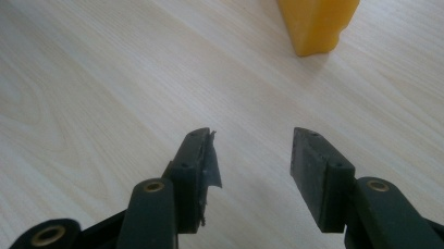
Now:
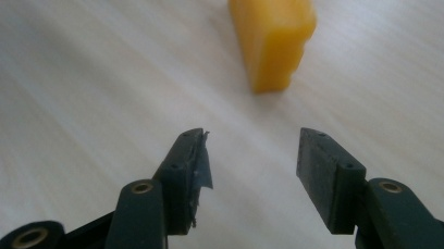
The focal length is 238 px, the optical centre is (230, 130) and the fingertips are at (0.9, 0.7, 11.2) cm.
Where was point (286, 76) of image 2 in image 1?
[335, 36]
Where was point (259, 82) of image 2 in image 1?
[305, 44]
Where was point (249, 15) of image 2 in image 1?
out of view
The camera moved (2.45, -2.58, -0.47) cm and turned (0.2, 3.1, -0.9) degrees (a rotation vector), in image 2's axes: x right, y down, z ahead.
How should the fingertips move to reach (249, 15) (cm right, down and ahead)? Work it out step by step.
Same point in image 1: out of view, so can't triangulate
Depth by eye ≈ 15.4 cm
Right of the camera = (x - centre x) * depth / focal length = (249 - 230) * 15.4 / 238 = 1.2 cm
Down from the camera = (y - centre y) * depth / focal length = (15 - 130) * 15.4 / 238 = -7.4 cm
From the fingertips = (right, down, depth) - fingertips = (1.2, -7.4, 15.4) - (0.9, 0.7, 11.2) = (0.3, -8.1, 4.2) cm
Would the fingertips close on that exact spot? no
